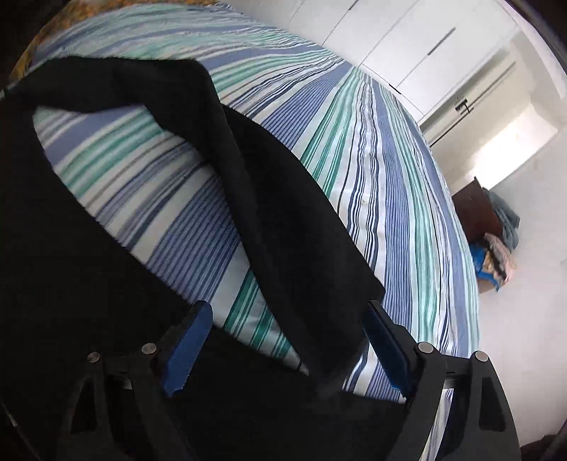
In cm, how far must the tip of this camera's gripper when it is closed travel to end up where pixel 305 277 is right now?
2.5

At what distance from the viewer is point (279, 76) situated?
13.55 inches

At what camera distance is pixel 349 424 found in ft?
0.387

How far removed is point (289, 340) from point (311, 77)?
56.5 cm

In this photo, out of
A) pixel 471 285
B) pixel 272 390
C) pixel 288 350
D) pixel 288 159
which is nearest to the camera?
pixel 272 390

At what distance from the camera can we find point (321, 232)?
0.168 metres

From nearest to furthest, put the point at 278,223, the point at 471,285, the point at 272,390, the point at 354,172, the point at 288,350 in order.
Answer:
the point at 272,390 < the point at 288,350 < the point at 278,223 < the point at 354,172 < the point at 471,285

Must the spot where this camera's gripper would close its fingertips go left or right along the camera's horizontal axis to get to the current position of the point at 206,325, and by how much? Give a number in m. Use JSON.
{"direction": "left", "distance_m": 0.039}

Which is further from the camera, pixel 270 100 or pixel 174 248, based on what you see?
pixel 270 100

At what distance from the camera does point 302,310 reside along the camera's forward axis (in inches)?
5.46

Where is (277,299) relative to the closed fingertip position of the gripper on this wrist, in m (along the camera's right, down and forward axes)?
(-0.008, 0.001, 0.013)

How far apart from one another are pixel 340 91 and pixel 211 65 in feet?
1.128

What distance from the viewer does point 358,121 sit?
38.8 centimetres

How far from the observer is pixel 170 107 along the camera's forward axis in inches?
6.73

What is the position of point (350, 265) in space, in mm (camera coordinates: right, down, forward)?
(52, 18, 174)

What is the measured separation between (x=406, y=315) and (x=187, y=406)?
0.720 ft

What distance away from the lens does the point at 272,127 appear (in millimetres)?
244

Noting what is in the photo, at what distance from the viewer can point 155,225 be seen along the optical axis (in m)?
0.134

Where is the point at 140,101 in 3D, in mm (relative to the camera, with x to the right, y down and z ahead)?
(-176, -170, 175)

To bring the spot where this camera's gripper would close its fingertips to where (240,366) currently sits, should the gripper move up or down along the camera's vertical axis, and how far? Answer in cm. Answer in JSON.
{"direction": "down", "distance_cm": 4.0}

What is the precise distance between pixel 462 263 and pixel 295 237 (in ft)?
1.340

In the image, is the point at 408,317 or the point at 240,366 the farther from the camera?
the point at 408,317

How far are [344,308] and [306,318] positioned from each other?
2.9cm

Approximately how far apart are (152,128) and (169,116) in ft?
0.072

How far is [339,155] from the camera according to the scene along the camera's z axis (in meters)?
0.275

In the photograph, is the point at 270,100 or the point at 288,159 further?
the point at 270,100

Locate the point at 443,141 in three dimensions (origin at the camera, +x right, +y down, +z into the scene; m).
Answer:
(1.799, -1.170, 1.815)
